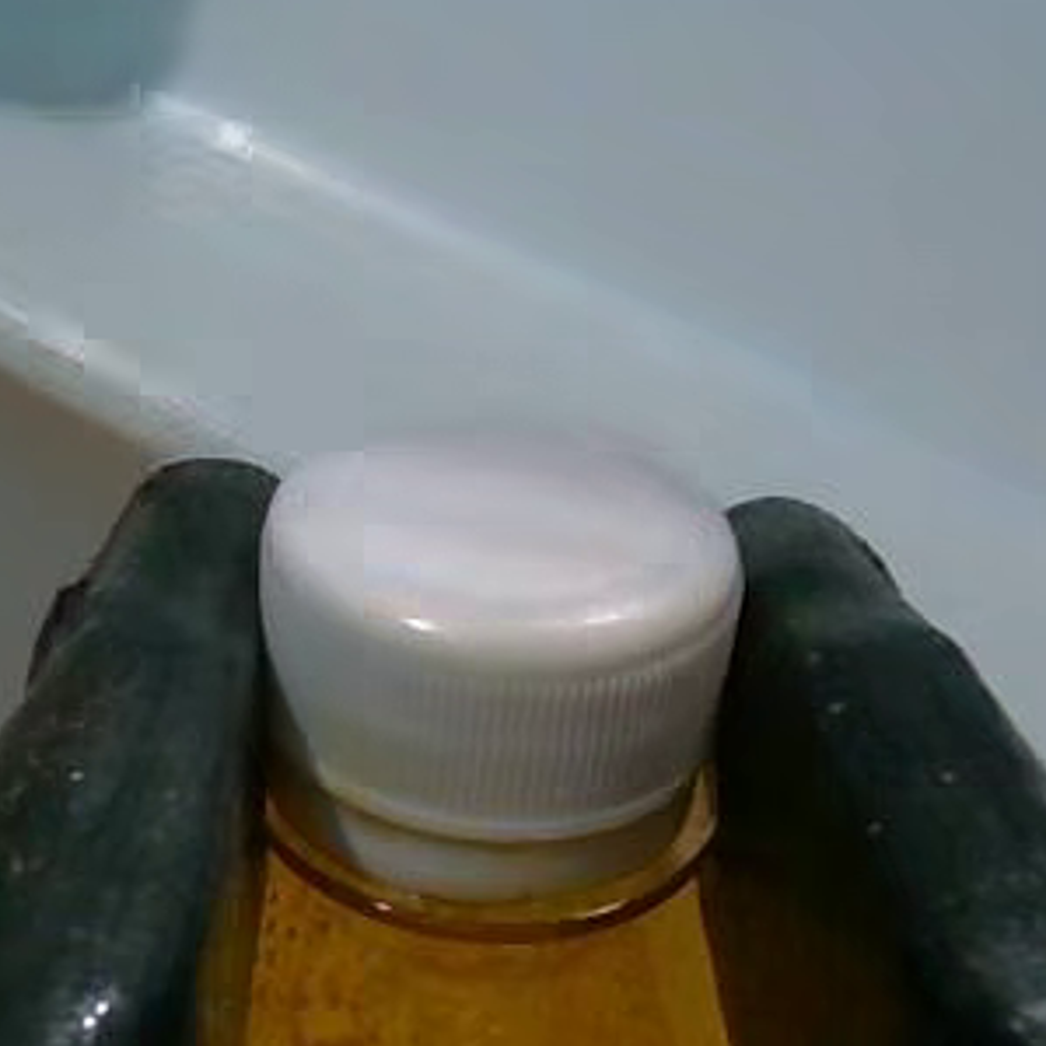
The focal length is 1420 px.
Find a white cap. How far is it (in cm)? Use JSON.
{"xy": [498, 613], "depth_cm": 7.4}
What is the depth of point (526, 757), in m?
0.075
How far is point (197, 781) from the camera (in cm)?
6.4
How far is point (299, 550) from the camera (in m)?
0.078
